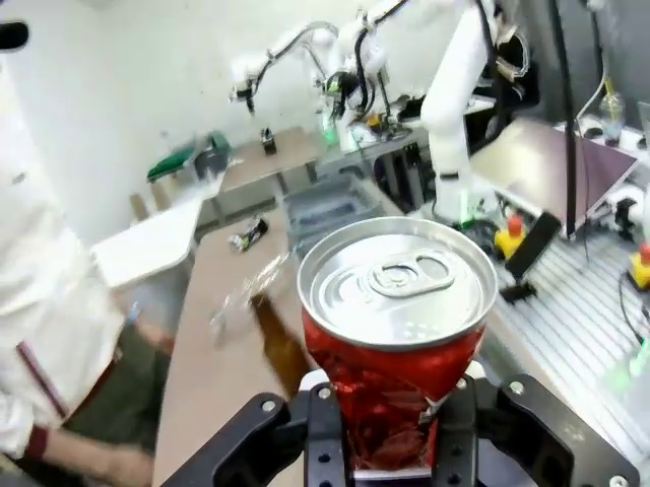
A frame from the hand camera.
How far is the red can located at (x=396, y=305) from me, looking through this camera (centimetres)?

8.7 cm

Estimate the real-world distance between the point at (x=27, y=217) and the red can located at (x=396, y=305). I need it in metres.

0.645 m

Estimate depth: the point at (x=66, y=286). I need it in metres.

0.531 m

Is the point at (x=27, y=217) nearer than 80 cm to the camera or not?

Yes

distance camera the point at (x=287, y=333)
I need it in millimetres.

460 mm

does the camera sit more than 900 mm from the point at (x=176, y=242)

Yes

